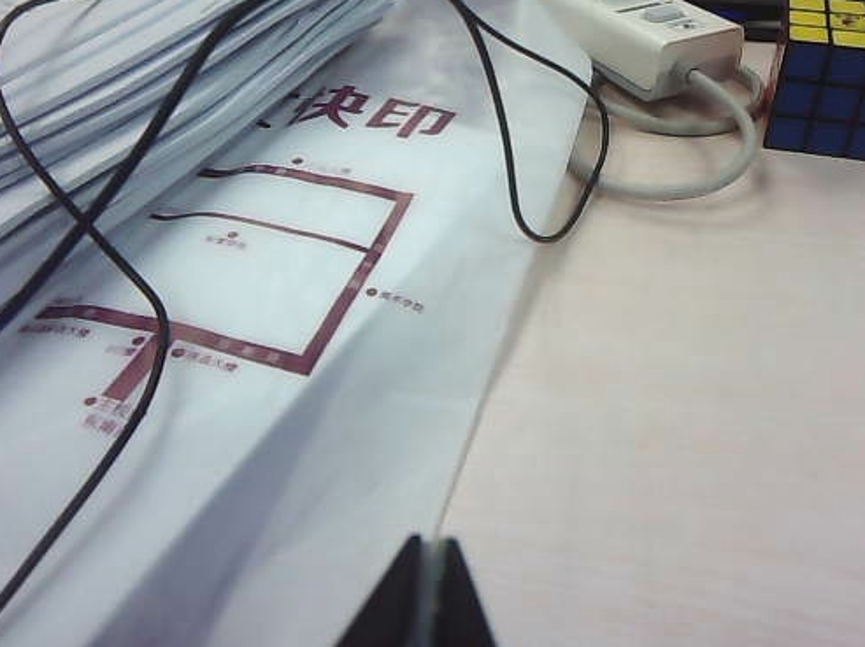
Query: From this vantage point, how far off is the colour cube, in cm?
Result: 36.2 cm.
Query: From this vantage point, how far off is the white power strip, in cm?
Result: 40.4 cm.
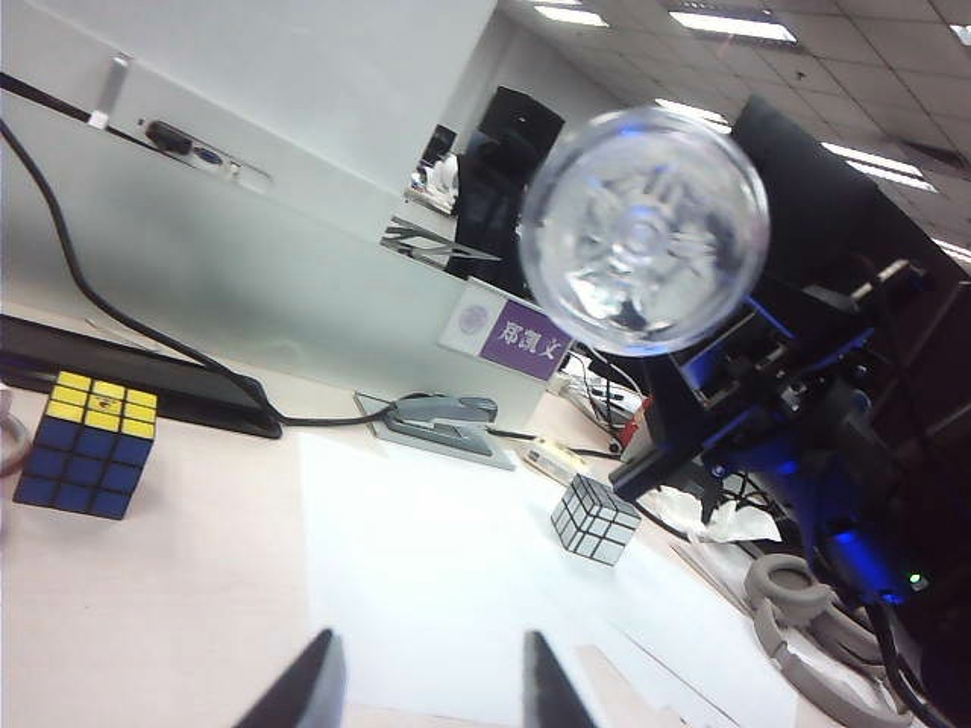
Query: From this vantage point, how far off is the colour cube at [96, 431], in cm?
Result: 38.6 cm.
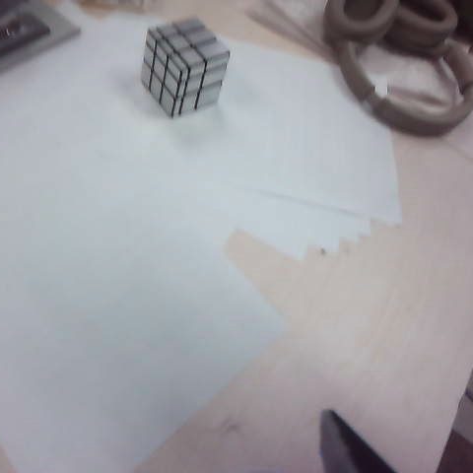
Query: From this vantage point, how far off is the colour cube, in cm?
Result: 39.8 cm.
